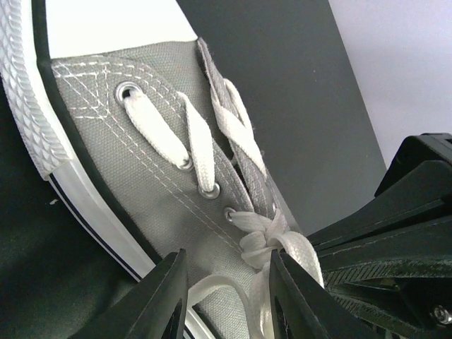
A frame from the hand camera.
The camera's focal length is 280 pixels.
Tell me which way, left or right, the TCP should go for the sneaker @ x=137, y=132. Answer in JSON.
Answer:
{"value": "left"}
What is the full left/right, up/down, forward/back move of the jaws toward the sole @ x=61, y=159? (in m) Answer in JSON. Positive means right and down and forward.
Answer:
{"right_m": -0.057, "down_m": -0.034, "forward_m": 0.014}
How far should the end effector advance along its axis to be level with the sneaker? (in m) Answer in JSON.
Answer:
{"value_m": 0.026}
